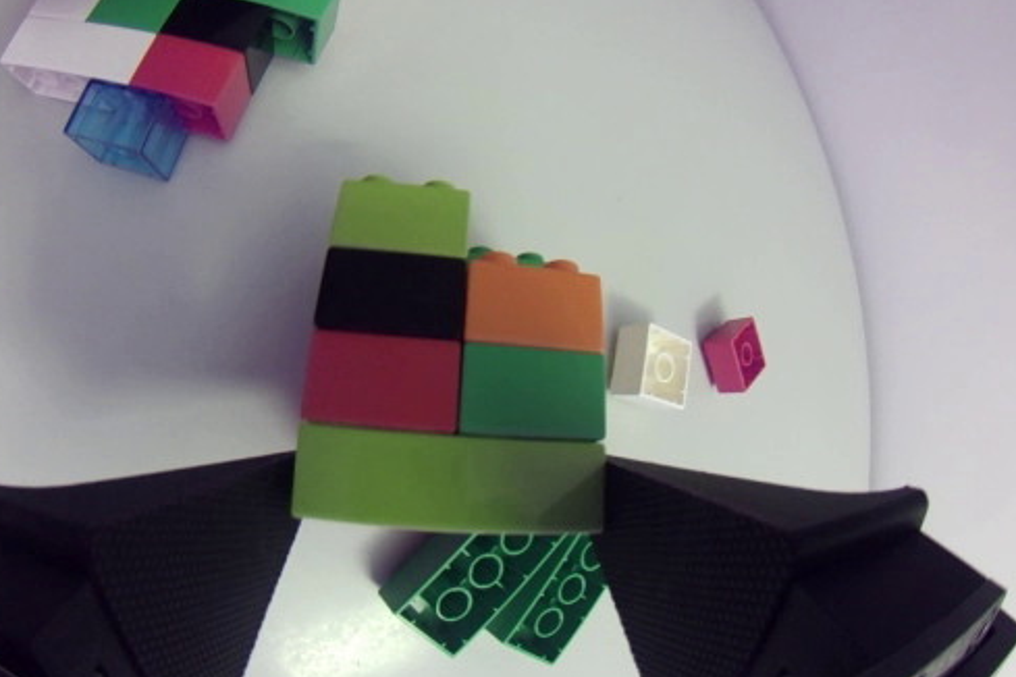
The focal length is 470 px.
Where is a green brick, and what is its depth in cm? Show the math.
Position in the image: (535, 391)
Endpoints: (530, 437), (535, 350)
Size in the image = sqrt((535 - 530)^2 + (437 - 350)^2) = 87 px
Physical size: about 1.9 cm
Distance = focal length * physical size / size in the image = 470 * 1.9 / 87 = 10.3 cm
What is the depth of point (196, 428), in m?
0.133
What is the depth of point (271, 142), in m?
0.150
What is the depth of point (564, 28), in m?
0.218
